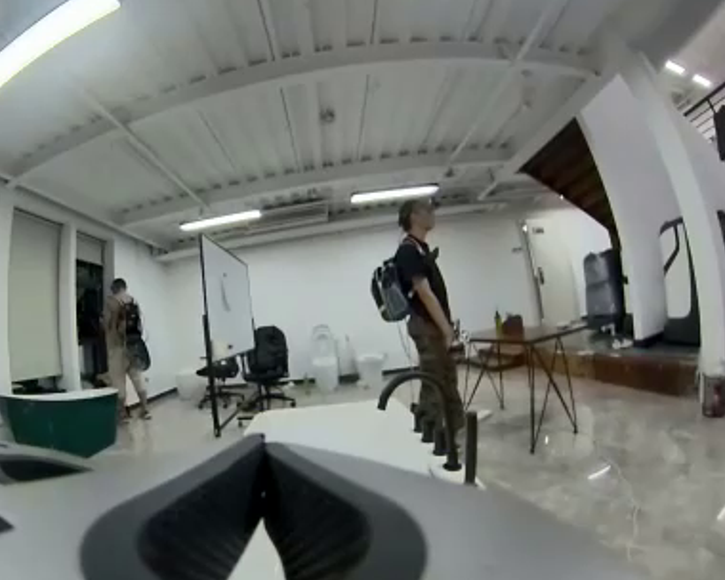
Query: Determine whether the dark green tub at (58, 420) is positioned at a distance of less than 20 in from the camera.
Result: no
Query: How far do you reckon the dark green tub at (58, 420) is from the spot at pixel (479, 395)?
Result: 164.5 in
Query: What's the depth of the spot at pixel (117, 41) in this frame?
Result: 41.4 in
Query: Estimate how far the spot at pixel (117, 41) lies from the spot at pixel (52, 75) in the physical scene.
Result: 23.8 in
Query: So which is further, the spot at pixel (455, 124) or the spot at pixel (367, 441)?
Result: the spot at pixel (455, 124)
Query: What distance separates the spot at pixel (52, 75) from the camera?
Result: 37.4 in
